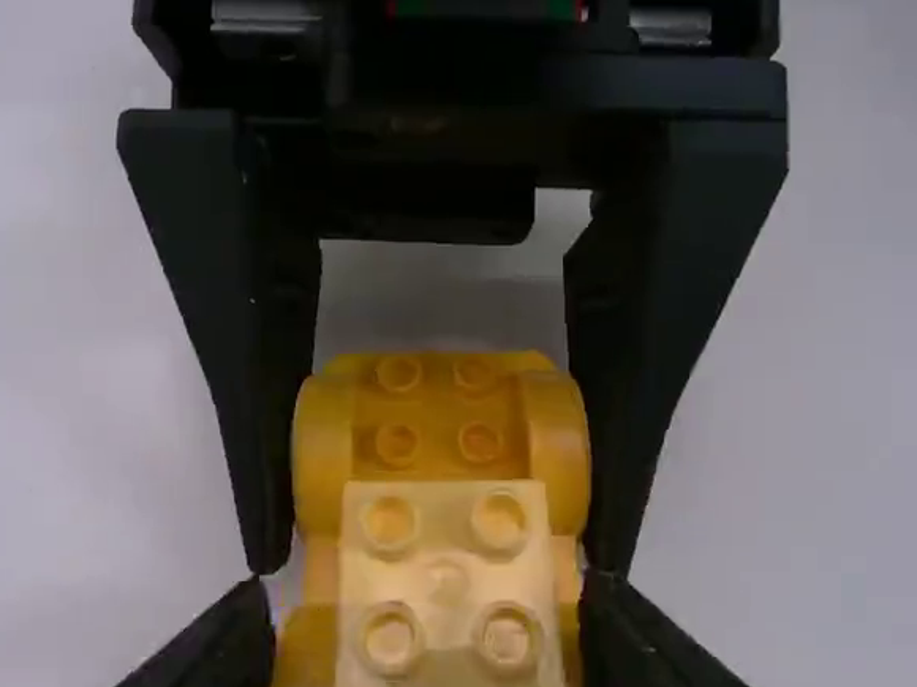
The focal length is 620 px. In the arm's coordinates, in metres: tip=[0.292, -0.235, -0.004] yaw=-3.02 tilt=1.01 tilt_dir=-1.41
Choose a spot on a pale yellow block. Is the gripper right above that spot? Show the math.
Pale yellow block: pixel (446, 544)
Spot straight below the gripper: (427, 608)
Offset right in the image: about 0.003 m
Offset up in the image: about 0.009 m
Image right, in the arm's axes = (cos(yaw), sin(yaw)) = (cos(-3.02), sin(-3.02)) = (-0.993, -0.121)
Image up, in the arm's axes = (-sin(yaw), cos(yaw)) = (0.121, -0.993)
Move = offset right * image right + offset up * image up = 0.003 * (-0.993, -0.121) + 0.009 * (0.121, -0.993) = (-0.002, -0.009) m
Target = tip + move = (0.292, -0.235) + (-0.002, -0.009) = (0.290, -0.244) m
Length of the move = sqrt((-0.002)^2 + (-0.009)^2) = 0.009 m
Lined up (within 0.02 m)? 0.009 < 0.02, so yes
